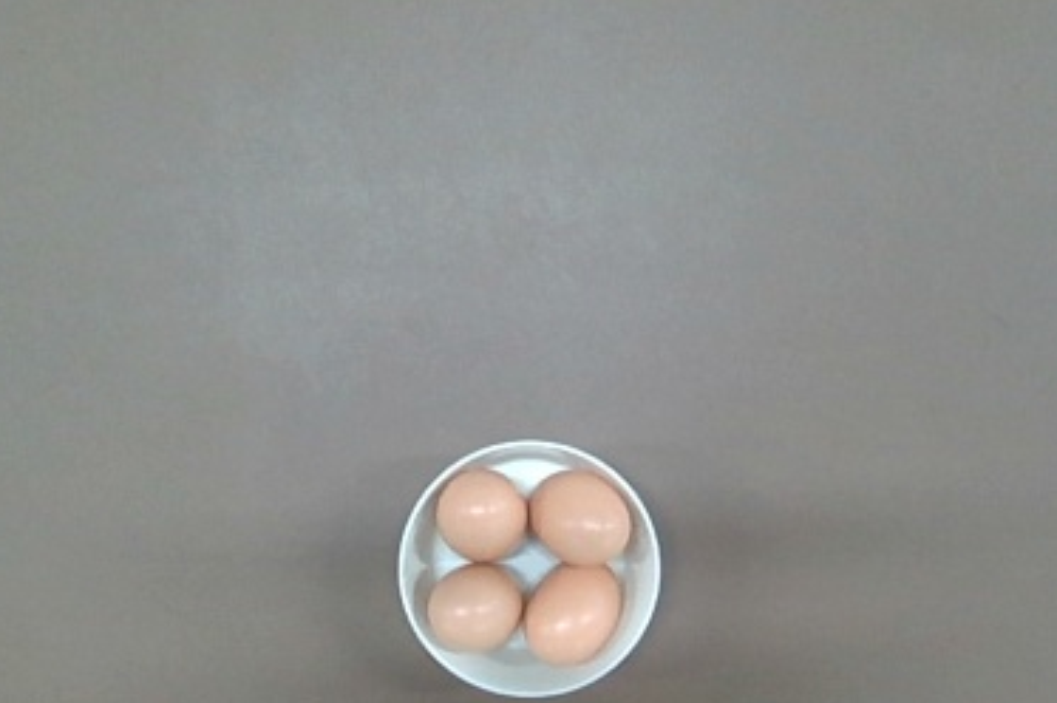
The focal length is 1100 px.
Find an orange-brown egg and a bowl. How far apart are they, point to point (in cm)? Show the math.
Orange-brown egg: pixel (477, 605), depth ≈ 50.3 cm
Bowl: pixel (508, 673), depth ≈ 51.6 cm
Gap in the image plane ≈ 3.6 cm
Depth gap = 51.6 - 50.3 = 1.3 cm
Distance = √(gap in the image plane² + depth gap²) = √(3.6² + 1.3²) = 3.8 cm
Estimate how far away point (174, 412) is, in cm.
54.0
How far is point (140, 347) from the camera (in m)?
0.536
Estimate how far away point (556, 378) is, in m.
0.538
